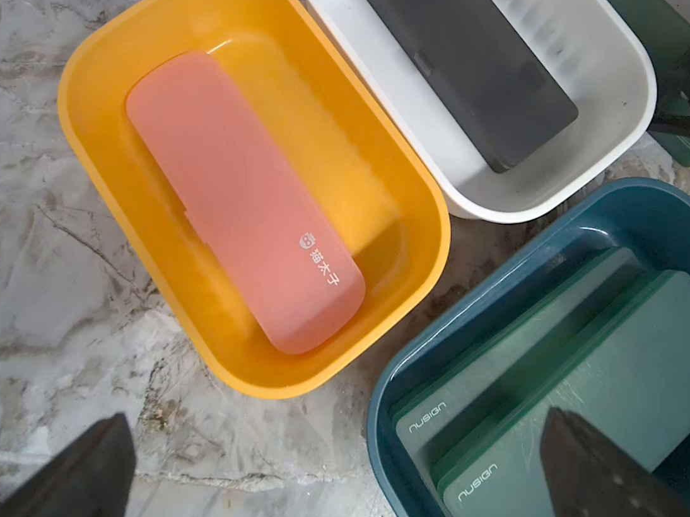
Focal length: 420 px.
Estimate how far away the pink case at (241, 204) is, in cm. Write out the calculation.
Actual size ≈ 7.7 cm
Edges: (197, 235), (293, 169)
Apparent size = √((293 − 197)² + (235 − 169)²) = 116 px
Distance = focal length × actual size ÷ apparent size = 420 × 7.7 ÷ 116 = 27.9 cm
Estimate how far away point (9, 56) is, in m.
0.329
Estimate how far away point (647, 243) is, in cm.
30.0
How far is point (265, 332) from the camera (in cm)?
27.5
